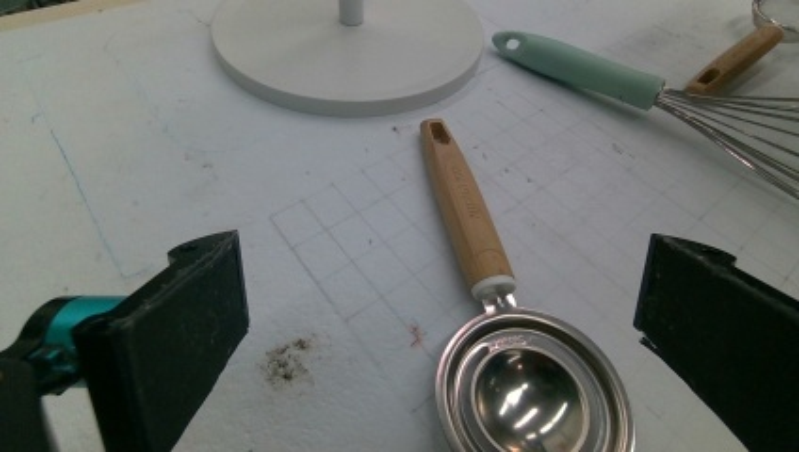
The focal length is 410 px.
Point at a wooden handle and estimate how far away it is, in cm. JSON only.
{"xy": [483, 262], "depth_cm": 18.4}
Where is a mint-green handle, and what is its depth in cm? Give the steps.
Position in the image: (541, 53)
Edge pixels: (494, 38), (656, 95)
Size in the image = sqrt((656 - 494)^2 + (95 - 38)^2) = 172 px
Actual size ≈ 12.5 cm
Depth = focal length * actual size / size in the image = 410 * 12.5 / 172 = 29.8 cm
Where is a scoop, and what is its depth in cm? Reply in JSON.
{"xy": [530, 396], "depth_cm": 15.9}
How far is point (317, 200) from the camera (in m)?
0.22
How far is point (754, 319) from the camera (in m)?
0.07
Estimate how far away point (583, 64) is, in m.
0.29
